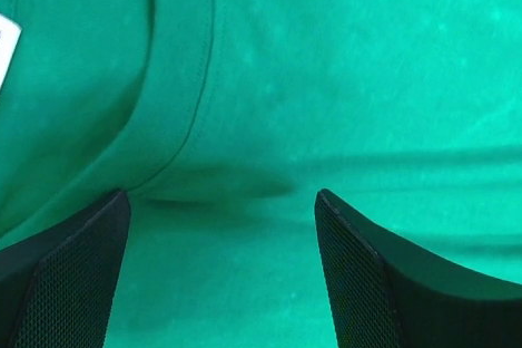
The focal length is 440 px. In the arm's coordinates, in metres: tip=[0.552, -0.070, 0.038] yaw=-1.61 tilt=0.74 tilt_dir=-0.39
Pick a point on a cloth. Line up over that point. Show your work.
Cloth: at (222, 197)
Going straight down, the gripper lands at: (212, 191)
Offset right in the picture: about 0.003 m
Offset up in the picture: about -0.004 m
Picture right, in the arm's axes = (cos(yaw), sin(yaw)) = (cos(-1.61), sin(-1.61)) = (-0.039, -0.999)
Picture up, in the arm's axes = (-sin(yaw), cos(yaw)) = (0.999, -0.039)
Move = offset right * picture right + offset up * picture up = 0.003 * (-0.039, -0.999) + (-0.004) * (0.999, -0.039) = (-0.004, -0.003) m
Goal = tip + move = (0.552, -0.070) + (-0.004, -0.003) = (0.548, -0.073) m
Length of the move = sqrt((-0.004)^2 + (-0.003)^2) = 0.005 m
Lined up already (within 0.02 m)? 0.005 < 0.02, so yes
